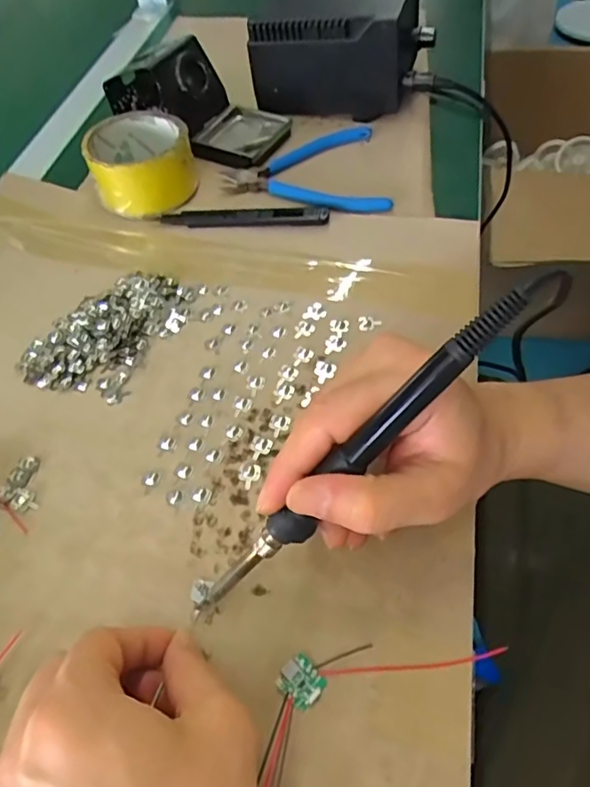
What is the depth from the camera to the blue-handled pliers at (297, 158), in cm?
47.3
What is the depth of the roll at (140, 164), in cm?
46.4
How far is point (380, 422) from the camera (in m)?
0.22
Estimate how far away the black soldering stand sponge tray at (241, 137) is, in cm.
50.7
